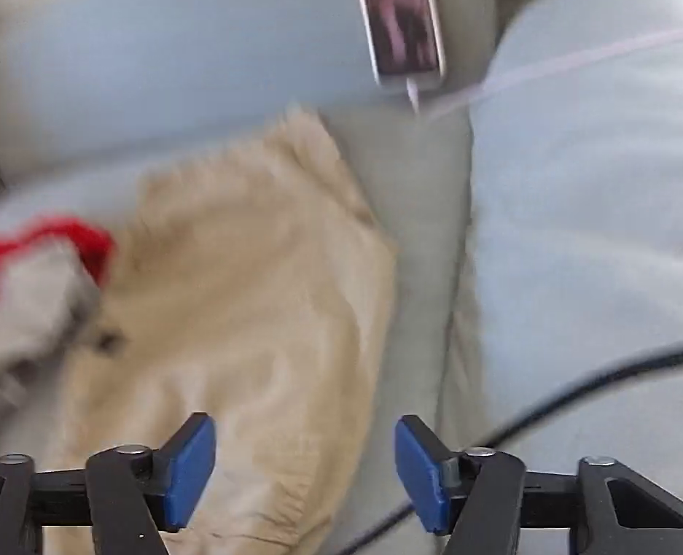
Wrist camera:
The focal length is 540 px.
distance camera pixel 198,73
(in cm) Leave out the unit. 69.4
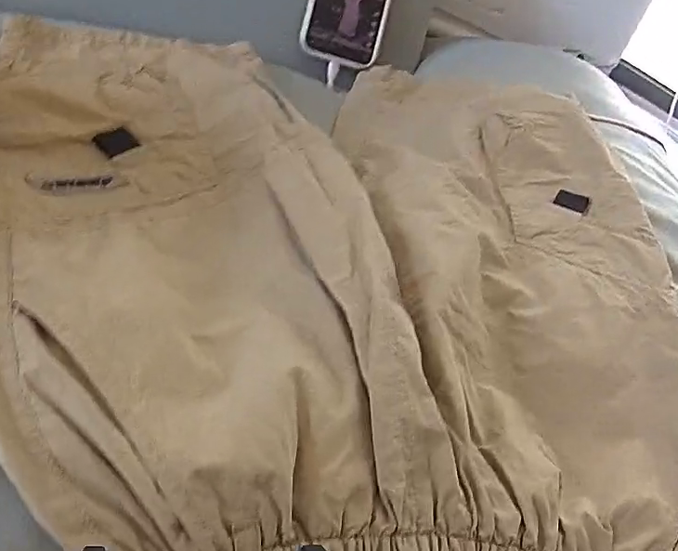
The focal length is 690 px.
distance camera pixel 78,286
(in cm) Leave out the unit. 30.2
